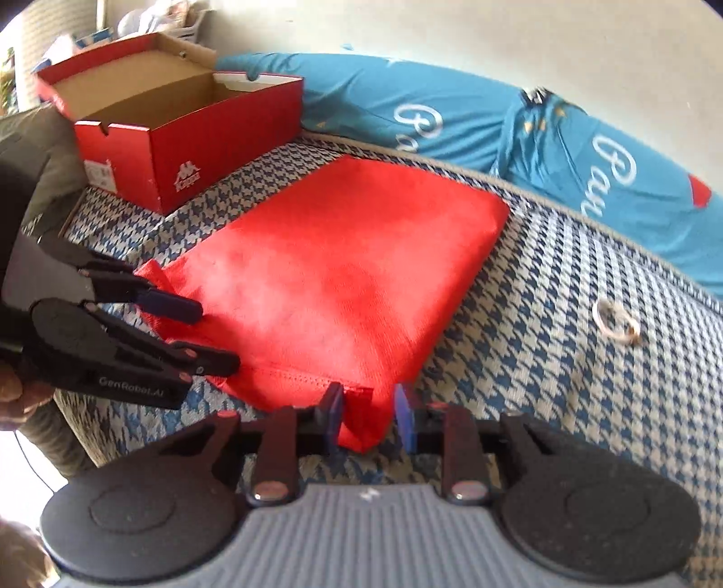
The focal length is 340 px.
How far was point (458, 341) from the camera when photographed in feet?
0.82

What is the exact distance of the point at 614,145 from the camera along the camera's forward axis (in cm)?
35.8

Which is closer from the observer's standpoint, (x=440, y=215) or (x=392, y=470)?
(x=392, y=470)

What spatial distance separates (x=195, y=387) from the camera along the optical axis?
198 millimetres

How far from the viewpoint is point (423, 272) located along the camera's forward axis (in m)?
0.27

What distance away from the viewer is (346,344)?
218 millimetres

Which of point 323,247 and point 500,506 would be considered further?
point 323,247

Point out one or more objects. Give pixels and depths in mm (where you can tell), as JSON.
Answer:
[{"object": "open red cardboard shoebox", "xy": [190, 136], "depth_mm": 326}, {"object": "small pale ring-shaped band", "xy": [616, 322]}]

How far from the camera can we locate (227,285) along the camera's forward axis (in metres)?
0.26

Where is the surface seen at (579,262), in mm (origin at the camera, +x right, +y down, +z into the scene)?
(253, -61, 345)

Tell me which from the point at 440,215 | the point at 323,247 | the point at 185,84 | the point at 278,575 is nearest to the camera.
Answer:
the point at 278,575

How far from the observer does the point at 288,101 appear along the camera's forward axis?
18.63 inches

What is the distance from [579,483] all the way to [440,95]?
0.55 meters

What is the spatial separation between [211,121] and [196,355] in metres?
0.34

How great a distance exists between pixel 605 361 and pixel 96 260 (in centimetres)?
41.0

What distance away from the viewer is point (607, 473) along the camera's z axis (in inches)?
1.94

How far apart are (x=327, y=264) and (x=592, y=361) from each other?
246mm

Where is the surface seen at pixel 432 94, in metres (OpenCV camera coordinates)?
(0.100, -0.347, 0.447)
